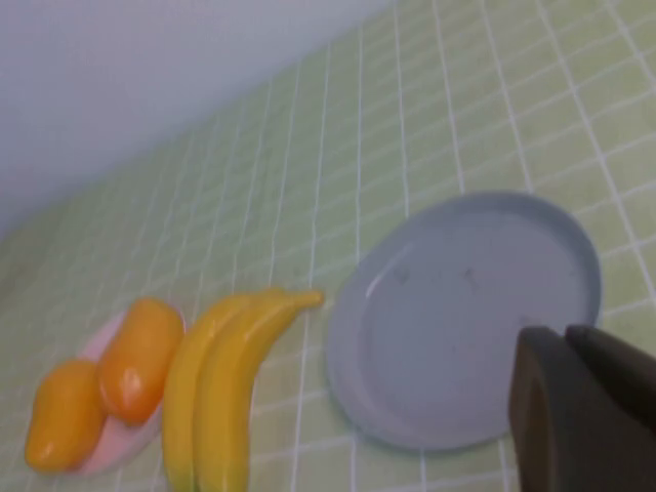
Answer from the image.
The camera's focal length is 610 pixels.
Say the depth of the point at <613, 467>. roughly 73 mm
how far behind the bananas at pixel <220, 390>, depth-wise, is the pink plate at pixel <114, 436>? roughly 90 mm
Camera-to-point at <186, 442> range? roughly 439 mm
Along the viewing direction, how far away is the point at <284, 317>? roughly 485 mm
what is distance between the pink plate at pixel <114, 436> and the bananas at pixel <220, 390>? roughly 150 mm
